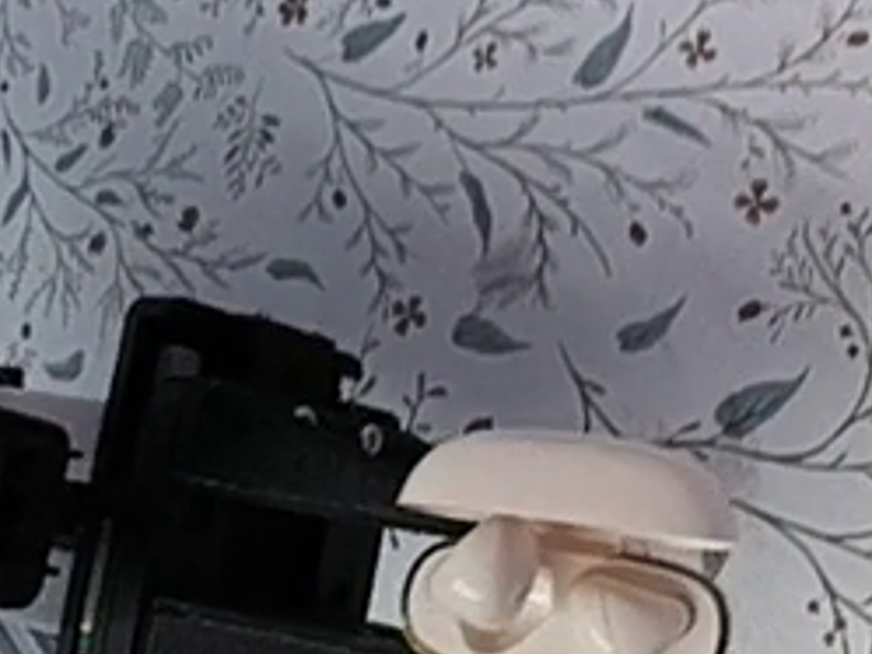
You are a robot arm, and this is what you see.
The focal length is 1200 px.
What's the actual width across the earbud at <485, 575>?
14 mm

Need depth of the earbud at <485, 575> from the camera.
169 mm

